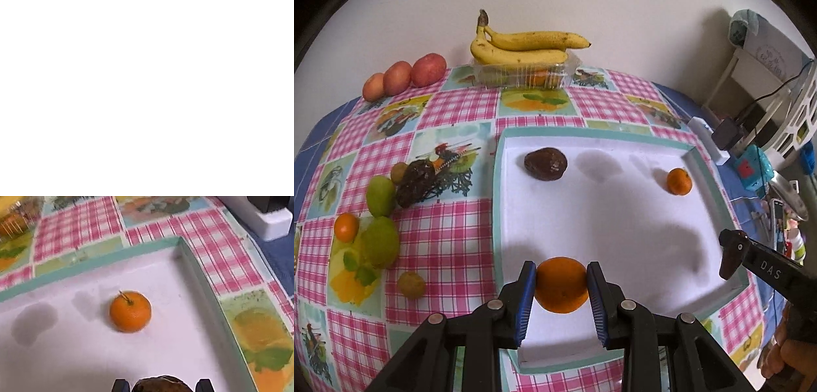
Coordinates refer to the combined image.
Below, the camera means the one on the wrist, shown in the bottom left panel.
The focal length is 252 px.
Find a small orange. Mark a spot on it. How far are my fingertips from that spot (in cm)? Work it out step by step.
Where the fingertips would meet: pixel (161, 391), depth ≈ 12.9 cm
Small orange: pixel (130, 311), depth ≈ 19.6 cm
Forward = object depth − fingertip depth = 19.6 − 12.9 = 6.7 cm
Right of the fingertips ≈ -2.4 cm
Down from the fingertips ≈ -4.5 cm
Distance = √(forward² + right² + down²) = √(6.7² + (-2.4)² + (-4.5)²) = 8.4 cm
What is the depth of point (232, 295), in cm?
22.8
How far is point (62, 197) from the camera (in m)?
0.363
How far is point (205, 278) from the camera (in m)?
0.204
